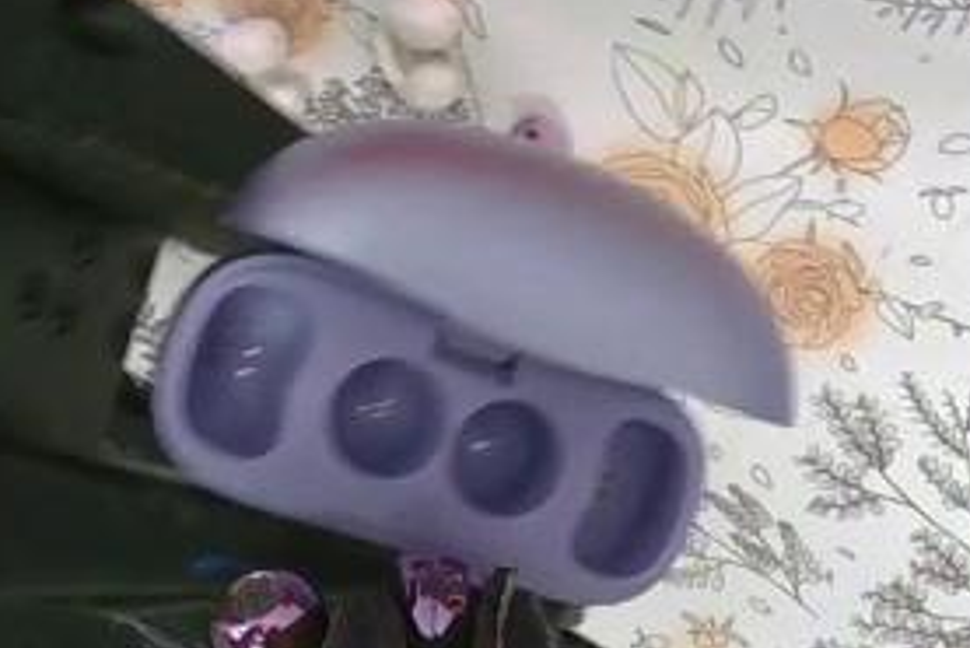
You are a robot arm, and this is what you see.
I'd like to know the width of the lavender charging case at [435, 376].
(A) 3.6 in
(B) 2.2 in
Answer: B
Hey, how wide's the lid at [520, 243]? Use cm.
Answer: 1.9 cm
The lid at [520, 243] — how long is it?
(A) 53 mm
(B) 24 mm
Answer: A
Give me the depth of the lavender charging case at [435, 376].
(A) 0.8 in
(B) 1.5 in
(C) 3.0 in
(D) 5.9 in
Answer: D
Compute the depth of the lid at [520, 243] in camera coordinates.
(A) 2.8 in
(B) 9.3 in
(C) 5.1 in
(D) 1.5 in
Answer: C
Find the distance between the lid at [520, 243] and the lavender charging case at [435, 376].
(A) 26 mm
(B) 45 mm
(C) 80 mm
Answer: A
